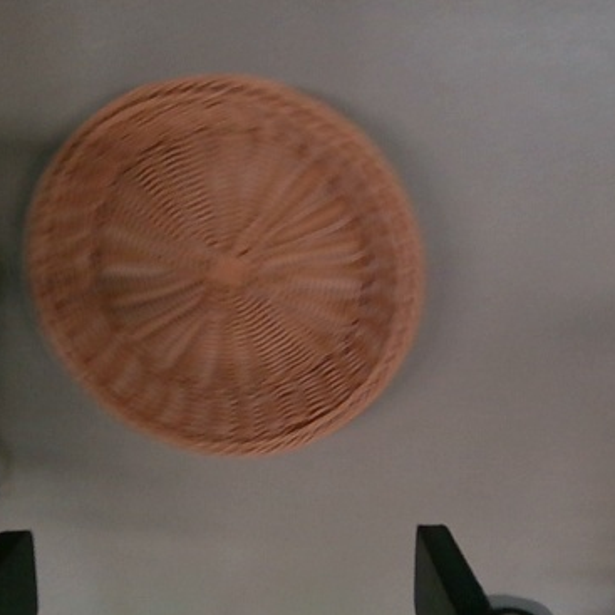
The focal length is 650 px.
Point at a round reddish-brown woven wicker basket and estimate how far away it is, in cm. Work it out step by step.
Location: (223, 240)
Opposite edges: (29, 264), (421, 264)
Size in the image = 421 - 29 = 392 px
Real size: about 28.8 cm
Depth = focal length * real size / size in the image = 650 * 28.8 / 392 = 47.8 cm
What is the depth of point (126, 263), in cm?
52.0
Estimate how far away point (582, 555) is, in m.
0.627
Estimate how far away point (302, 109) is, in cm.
44.2
